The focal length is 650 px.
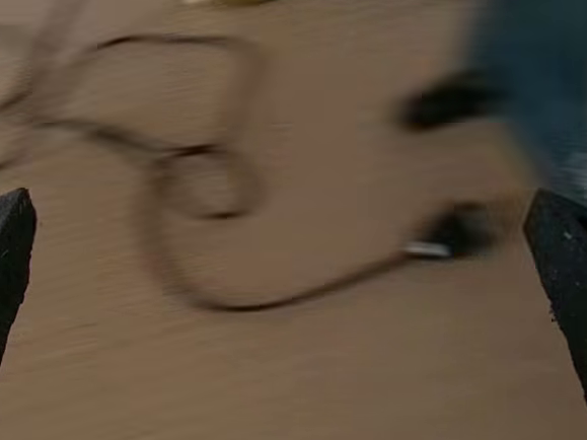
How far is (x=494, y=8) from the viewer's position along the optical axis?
43.8cm

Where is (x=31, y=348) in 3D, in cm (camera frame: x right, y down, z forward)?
(-14.8, 7.2, 35.5)

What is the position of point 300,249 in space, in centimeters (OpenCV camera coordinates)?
(0.3, 1.8, 39.3)

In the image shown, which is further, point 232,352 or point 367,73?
point 367,73

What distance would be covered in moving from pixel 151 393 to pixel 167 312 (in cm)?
4.8

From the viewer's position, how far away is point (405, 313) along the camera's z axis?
0.370 m

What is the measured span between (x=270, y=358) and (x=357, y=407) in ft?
0.171

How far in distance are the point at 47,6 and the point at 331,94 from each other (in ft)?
0.813

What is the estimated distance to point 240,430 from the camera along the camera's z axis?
0.331 meters

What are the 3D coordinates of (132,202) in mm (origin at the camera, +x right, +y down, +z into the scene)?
(-104, -11, 411)

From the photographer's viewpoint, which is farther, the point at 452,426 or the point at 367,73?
the point at 367,73

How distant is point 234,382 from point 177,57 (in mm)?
255

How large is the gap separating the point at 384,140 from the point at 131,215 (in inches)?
6.78

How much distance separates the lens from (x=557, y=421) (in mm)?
337

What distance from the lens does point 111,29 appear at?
0.501 meters

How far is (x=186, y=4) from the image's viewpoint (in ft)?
1.697

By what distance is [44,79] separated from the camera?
1.548ft

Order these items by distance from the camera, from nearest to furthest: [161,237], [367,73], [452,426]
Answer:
[452,426]
[161,237]
[367,73]

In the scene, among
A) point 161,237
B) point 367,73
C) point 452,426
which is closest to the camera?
point 452,426

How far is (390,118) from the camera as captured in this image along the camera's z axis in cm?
45.0

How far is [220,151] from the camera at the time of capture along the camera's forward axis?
0.433 metres

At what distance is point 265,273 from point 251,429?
0.092 metres
